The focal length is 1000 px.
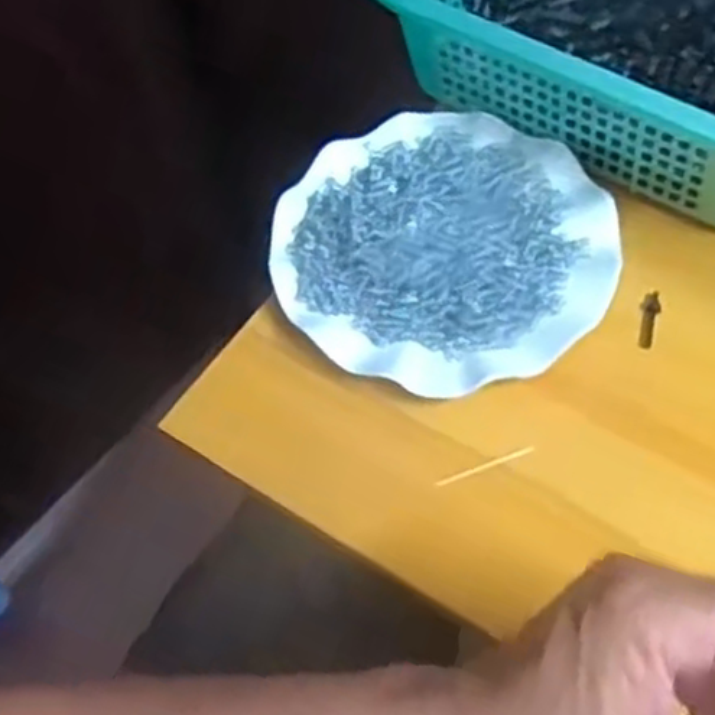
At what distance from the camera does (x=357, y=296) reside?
1.741 ft

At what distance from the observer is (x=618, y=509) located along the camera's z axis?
19.04 inches

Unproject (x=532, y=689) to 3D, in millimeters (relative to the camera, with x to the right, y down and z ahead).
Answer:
(53, 100, 304)

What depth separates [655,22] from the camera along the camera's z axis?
1.870ft

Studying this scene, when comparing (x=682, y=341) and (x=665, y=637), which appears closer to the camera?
(x=665, y=637)

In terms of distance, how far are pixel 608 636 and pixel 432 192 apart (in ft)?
1.05

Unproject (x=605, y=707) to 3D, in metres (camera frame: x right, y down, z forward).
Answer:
(0.072, 0.101, 0.292)

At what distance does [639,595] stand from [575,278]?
0.845ft

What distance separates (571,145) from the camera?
22.38 inches

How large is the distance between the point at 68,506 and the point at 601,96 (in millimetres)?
734

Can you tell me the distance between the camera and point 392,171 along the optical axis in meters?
0.57

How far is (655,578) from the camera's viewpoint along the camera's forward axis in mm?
303

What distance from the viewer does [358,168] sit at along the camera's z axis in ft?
1.91

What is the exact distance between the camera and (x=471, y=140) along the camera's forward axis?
0.59 m

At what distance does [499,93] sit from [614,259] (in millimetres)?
120

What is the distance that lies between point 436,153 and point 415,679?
13.31 inches

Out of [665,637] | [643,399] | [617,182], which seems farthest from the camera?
[617,182]

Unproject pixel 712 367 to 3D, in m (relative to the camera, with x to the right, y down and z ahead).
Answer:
(0.183, 0.005, 0.521)

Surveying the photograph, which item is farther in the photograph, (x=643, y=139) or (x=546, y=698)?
(x=643, y=139)

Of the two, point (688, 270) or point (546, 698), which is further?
point (688, 270)

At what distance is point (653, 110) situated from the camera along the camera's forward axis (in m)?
0.52

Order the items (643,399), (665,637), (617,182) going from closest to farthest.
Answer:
(665,637), (643,399), (617,182)
